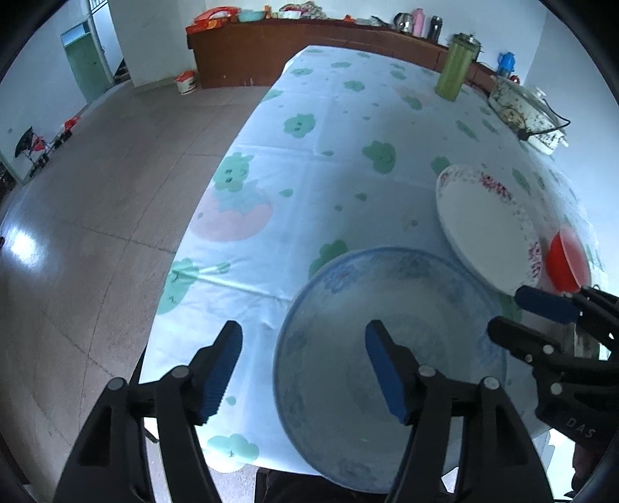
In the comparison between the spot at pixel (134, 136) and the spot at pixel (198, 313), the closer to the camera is the spot at pixel (198, 313).
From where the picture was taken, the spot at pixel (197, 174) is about 1.37m away.
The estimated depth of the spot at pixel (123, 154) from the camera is 1.55m.
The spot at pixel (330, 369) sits 0.16m from the camera.
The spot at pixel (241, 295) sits 0.19m from the camera.
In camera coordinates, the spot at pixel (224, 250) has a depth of 0.21m.
